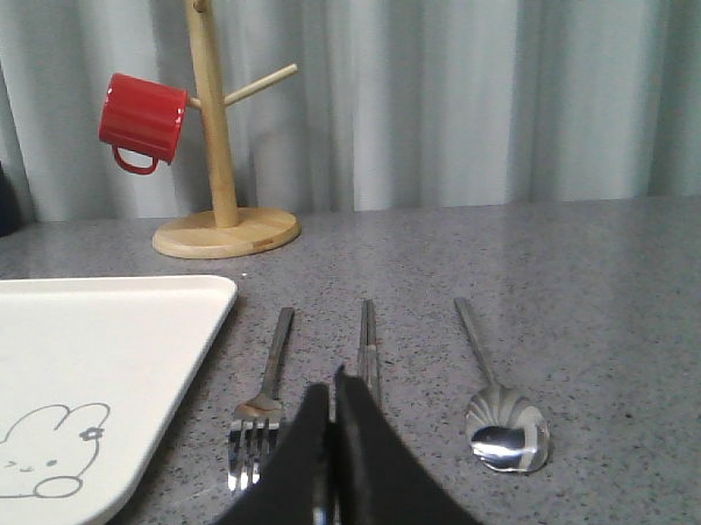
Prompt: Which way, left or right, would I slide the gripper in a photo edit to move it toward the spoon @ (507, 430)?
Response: right

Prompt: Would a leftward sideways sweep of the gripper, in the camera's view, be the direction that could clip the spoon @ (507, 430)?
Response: no

